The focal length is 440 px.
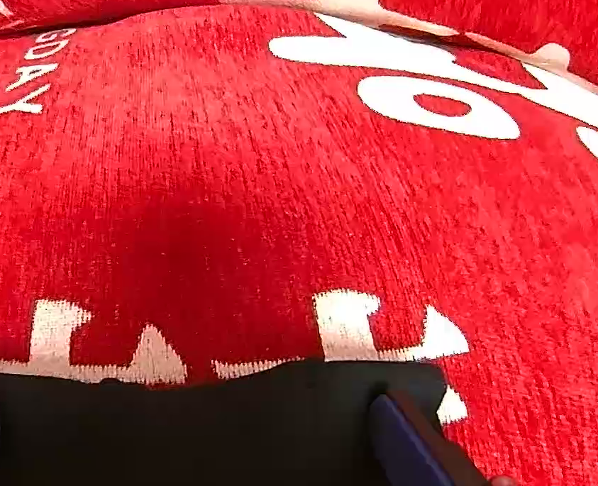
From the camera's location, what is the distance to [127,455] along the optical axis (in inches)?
4.44

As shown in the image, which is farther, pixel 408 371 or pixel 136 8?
pixel 136 8

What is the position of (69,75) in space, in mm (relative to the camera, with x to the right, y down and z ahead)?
(-139, -111, 235)

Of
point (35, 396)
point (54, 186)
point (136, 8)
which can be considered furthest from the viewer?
point (136, 8)

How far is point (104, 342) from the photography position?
14.0 centimetres

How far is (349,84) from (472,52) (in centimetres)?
15.6

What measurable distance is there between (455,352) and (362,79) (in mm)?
177

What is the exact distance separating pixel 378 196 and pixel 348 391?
97 mm

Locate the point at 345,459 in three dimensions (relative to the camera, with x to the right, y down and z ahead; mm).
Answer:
(18, 66, 125)

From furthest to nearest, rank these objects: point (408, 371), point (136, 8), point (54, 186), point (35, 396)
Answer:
point (136, 8) > point (54, 186) > point (408, 371) > point (35, 396)

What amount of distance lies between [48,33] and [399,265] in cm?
31.5

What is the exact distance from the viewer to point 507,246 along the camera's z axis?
0.651 feet

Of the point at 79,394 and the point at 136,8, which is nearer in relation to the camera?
the point at 79,394

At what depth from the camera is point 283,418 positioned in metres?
0.129

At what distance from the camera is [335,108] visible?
23.7 cm

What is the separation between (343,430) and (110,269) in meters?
0.105

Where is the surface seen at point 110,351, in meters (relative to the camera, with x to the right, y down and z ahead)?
(-0.065, 0.038, 0.139)

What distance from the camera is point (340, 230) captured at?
0.609 feet

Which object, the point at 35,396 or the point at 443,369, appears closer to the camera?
the point at 35,396

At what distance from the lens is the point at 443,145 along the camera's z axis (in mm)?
236

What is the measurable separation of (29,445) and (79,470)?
0.019 meters

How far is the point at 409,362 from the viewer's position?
147 mm

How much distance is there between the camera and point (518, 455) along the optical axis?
0.140 metres
